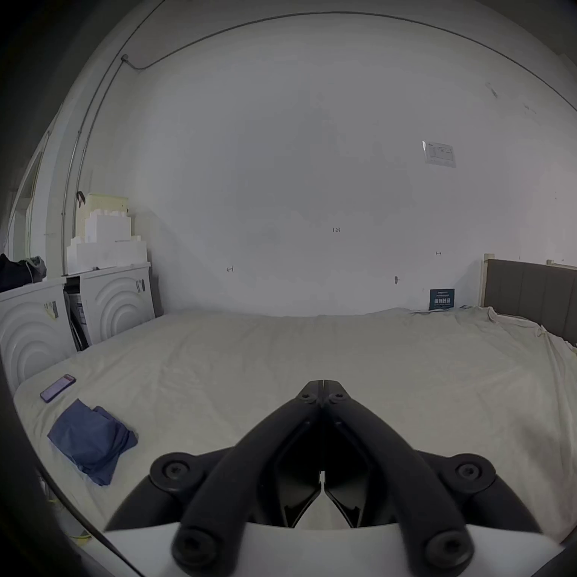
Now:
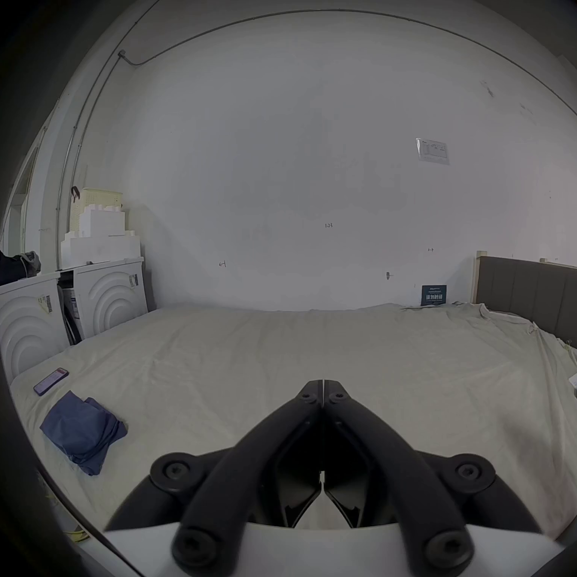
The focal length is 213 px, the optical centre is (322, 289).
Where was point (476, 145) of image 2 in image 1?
[482, 147]
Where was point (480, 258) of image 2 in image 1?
[488, 261]
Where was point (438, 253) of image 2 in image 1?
[445, 256]
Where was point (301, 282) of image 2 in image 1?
[309, 287]
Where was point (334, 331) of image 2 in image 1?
[344, 337]
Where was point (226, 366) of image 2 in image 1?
[236, 373]
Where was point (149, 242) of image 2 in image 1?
[155, 247]
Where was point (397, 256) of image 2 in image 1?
[405, 260]
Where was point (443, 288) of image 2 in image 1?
[451, 291]
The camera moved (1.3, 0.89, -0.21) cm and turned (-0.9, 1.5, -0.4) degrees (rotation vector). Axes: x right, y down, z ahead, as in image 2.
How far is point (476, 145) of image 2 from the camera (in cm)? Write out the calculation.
In image 1: (482, 147)
Lens distortion: too large to triangulate
Depth by eye ≈ 100.3 cm
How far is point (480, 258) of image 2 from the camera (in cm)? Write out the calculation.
In image 1: (488, 261)
Lens distortion: too large to triangulate
Depth by eye ≈ 106.4 cm
